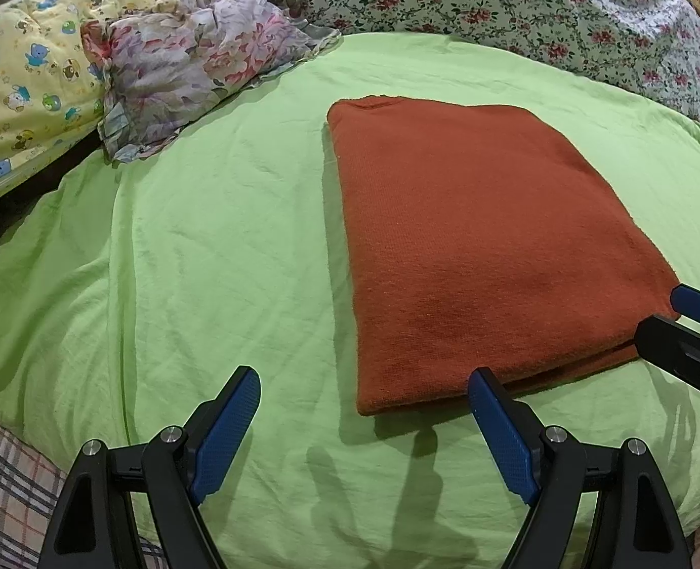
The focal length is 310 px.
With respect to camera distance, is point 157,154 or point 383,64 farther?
point 383,64

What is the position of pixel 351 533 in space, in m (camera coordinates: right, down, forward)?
(-0.001, 0.120, 0.116)

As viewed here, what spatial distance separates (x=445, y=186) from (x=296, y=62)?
41.8 centimetres

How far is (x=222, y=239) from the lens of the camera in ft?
0.741

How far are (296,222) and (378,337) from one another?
12.0 cm

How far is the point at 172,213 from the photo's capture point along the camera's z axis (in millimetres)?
253

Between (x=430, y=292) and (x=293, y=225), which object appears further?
(x=293, y=225)

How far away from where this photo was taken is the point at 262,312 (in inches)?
7.35

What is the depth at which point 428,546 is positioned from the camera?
0.108 metres

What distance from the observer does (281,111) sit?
35.4 centimetres

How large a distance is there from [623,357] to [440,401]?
0.431 ft

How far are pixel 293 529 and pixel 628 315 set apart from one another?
0.750 ft

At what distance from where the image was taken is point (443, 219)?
0.179 m

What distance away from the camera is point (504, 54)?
15.89 inches

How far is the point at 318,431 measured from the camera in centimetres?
14.6

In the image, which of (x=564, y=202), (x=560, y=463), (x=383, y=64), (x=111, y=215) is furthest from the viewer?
(x=383, y=64)

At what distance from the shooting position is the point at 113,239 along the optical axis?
21.4 cm

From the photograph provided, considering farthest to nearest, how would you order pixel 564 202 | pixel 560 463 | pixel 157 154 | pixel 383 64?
pixel 383 64
pixel 157 154
pixel 564 202
pixel 560 463

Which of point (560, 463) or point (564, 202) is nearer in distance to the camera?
point (560, 463)

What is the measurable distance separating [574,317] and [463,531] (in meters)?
0.130

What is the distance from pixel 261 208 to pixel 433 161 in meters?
0.139

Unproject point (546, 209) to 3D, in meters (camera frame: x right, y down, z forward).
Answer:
(0.133, -0.051, 0.178)

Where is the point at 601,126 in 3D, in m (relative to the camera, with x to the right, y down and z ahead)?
(0.375, -0.241, 0.312)
